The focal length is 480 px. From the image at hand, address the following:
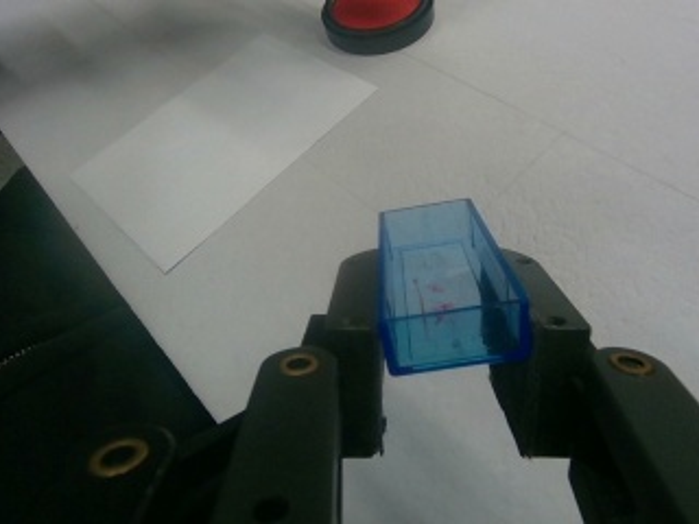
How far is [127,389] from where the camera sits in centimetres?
20.6

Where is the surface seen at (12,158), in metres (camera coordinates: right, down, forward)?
(-0.756, -0.234, 1.136)

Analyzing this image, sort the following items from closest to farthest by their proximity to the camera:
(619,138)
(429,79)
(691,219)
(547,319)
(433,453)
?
(547,319), (433,453), (691,219), (619,138), (429,79)

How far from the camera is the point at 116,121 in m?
0.298

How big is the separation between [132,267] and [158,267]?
1.4cm

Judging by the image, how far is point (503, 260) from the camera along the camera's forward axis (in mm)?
85

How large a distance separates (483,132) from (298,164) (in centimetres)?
9.5

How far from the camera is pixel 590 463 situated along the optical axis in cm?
6.7

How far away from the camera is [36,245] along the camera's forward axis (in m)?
0.290

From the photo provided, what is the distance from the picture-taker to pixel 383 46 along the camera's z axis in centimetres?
27.4

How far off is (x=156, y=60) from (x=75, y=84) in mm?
56

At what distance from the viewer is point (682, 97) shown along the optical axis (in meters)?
0.216

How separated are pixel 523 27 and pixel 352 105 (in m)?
0.111

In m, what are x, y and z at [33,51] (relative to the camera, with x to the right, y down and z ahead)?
(-0.225, -0.152, 0.361)

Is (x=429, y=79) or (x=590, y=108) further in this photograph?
(x=429, y=79)

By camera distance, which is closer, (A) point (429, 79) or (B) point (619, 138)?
(B) point (619, 138)

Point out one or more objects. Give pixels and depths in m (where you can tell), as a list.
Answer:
- clear blue stamp cap [451,287]
- paper [226,136]: 0.270 m

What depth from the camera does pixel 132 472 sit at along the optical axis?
57 millimetres
